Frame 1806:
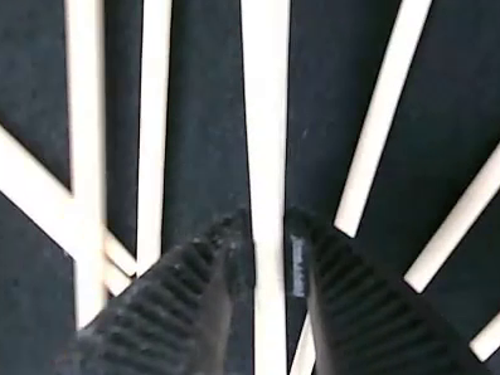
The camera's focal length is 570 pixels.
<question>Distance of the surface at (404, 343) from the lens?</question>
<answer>92 mm</answer>
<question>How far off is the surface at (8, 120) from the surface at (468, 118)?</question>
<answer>115 mm</answer>
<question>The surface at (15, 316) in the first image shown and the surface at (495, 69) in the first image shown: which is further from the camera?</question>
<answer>the surface at (15, 316) in the first image shown</answer>
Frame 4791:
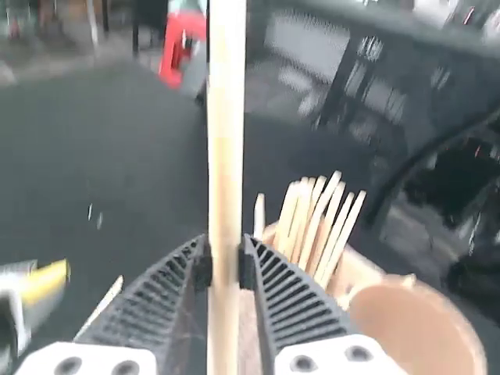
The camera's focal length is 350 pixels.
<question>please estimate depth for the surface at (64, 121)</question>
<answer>525 mm</answer>
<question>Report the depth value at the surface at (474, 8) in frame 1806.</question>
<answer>131 mm</answer>
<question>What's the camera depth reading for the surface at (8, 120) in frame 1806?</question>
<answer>146 mm</answer>
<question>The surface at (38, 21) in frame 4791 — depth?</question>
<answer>2003 mm</answer>
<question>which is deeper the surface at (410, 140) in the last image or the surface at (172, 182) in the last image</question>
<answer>the surface at (410, 140) in the last image</answer>
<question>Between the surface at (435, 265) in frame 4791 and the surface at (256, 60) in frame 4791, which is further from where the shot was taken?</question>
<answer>the surface at (435, 265) in frame 4791</answer>
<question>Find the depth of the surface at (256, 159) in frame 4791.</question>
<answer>538 mm</answer>
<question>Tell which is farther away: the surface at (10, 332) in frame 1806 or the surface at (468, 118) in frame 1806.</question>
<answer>the surface at (10, 332) in frame 1806</answer>
